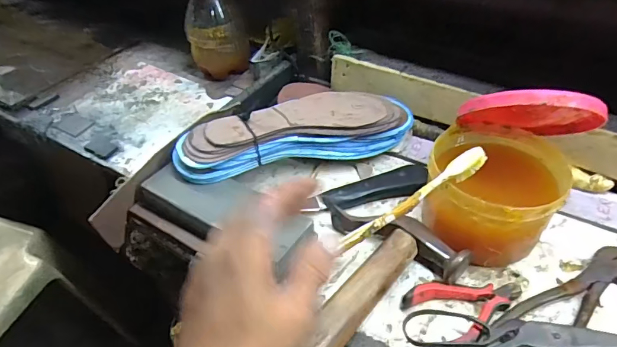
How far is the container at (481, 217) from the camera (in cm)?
40.6
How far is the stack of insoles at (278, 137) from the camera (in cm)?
48.4
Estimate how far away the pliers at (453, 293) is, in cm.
35.7
